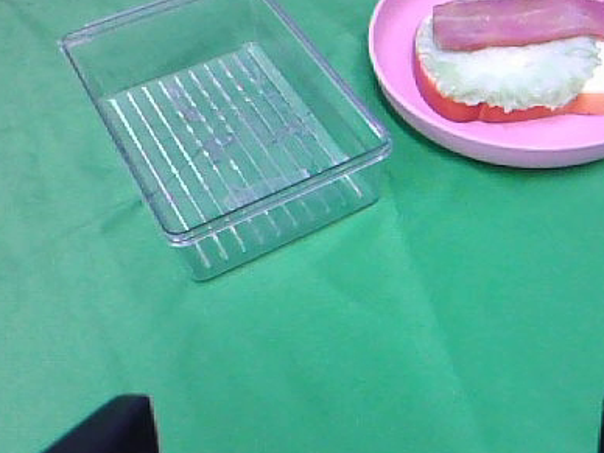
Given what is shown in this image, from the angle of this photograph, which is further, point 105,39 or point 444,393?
point 105,39

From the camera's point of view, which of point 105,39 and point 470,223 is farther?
point 105,39

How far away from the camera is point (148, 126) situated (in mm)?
513

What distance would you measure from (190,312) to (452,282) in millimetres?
143

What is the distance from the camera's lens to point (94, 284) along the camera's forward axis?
43.9 centimetres

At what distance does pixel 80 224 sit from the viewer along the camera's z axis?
1.535 ft

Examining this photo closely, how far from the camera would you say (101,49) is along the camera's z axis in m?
0.512

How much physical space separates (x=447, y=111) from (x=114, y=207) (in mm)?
213

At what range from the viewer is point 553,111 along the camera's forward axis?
1.556ft

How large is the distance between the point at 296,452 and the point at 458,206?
0.572ft

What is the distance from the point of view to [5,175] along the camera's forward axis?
0.499m

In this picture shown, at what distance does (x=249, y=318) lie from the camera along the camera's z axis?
416 millimetres

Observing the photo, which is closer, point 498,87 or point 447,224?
point 447,224

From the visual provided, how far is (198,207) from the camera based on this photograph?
1.523 feet

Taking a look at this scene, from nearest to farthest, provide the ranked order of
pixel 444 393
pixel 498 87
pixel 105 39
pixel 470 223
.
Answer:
pixel 444 393 → pixel 470 223 → pixel 498 87 → pixel 105 39

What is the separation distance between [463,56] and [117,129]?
0.229m

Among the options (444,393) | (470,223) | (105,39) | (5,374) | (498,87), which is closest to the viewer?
(444,393)

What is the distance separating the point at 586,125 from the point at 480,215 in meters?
0.101

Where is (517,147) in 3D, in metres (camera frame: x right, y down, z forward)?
(0.124, -0.046, 0.436)

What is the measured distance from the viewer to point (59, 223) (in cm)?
47.0

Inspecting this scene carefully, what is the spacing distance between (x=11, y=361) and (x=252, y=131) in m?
0.197

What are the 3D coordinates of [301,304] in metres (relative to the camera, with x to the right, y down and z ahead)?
(0.000, 0.042, 0.418)

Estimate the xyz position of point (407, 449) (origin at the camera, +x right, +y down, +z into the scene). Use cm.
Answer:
(5.0, 10.6, 36.1)
